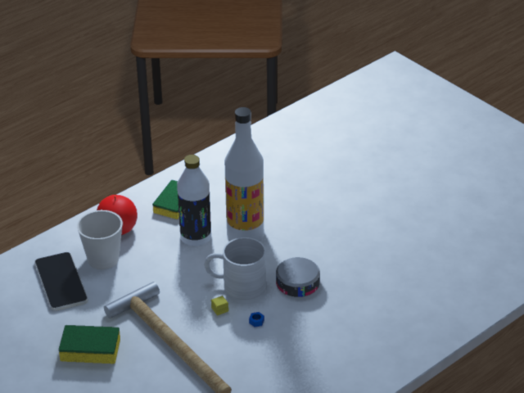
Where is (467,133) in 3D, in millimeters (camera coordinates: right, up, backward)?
(453, 138, -3080)

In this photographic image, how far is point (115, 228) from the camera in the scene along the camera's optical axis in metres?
2.746

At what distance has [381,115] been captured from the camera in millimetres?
3139

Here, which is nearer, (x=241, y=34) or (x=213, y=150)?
(x=213, y=150)

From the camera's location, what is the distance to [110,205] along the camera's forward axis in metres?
2.774

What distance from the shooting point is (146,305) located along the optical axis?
8.613 ft

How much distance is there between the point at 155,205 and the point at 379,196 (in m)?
0.468

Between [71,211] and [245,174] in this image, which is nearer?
[245,174]

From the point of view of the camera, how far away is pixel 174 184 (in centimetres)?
290.7

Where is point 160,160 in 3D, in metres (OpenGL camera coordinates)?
(-0.319, 0.114, -4.364)

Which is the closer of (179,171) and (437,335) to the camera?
(437,335)

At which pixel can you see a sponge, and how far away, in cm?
[89,344], 253.3 cm

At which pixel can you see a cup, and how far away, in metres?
[101, 237], 2.769 metres

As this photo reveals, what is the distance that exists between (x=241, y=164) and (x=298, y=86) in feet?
6.678

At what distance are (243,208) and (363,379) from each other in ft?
1.444

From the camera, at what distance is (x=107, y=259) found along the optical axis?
2.720 m

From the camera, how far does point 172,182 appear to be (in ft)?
9.559

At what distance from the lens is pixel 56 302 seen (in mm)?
2654

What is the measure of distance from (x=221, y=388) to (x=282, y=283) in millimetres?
291
